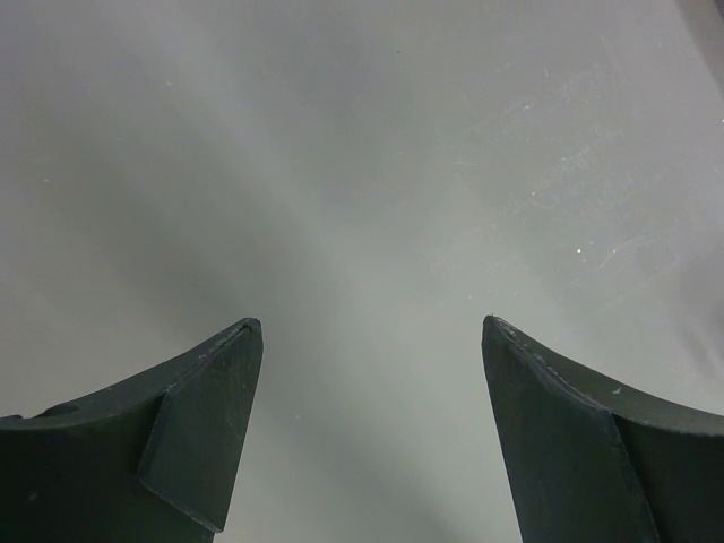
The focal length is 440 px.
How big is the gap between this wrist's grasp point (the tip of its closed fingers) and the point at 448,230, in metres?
0.12

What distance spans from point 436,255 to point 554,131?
9.0 cm

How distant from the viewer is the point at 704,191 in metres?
0.25

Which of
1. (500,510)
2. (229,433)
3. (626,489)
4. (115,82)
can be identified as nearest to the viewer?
(626,489)

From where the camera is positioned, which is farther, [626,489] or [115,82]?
[115,82]

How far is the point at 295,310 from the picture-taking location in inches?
10.14

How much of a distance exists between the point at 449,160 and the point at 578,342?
0.460ft

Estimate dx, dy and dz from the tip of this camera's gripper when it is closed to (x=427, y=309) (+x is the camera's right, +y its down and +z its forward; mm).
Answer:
(34, 3, 112)

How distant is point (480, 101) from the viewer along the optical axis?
22.6 centimetres

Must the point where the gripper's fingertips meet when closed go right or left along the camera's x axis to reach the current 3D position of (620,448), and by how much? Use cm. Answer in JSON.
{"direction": "right", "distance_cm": 3.7}

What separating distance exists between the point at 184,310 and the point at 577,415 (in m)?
0.23

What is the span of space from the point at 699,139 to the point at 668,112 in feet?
0.08

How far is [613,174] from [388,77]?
0.13m

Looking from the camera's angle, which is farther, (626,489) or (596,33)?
(596,33)

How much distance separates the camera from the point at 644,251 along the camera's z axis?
25.6cm

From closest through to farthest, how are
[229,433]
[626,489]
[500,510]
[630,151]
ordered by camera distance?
1. [626,489]
2. [229,433]
3. [630,151]
4. [500,510]

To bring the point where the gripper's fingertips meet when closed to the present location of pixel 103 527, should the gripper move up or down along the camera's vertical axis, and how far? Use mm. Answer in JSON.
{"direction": "down", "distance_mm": 21}

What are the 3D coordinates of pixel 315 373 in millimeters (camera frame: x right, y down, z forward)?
(-32, 62, 271)

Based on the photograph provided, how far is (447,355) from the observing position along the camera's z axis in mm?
271

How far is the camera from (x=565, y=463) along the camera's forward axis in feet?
0.28

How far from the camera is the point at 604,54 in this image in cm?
22.2

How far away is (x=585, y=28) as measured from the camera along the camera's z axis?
0.22m

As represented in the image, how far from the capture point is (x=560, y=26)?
217 millimetres

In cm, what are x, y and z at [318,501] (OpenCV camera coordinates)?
(-3.4, 15.8, 30.3)

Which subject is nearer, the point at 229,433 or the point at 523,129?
the point at 229,433

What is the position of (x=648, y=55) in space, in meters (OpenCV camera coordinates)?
(0.144, -0.110, 0.223)

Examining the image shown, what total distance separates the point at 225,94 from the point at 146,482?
19.4 centimetres
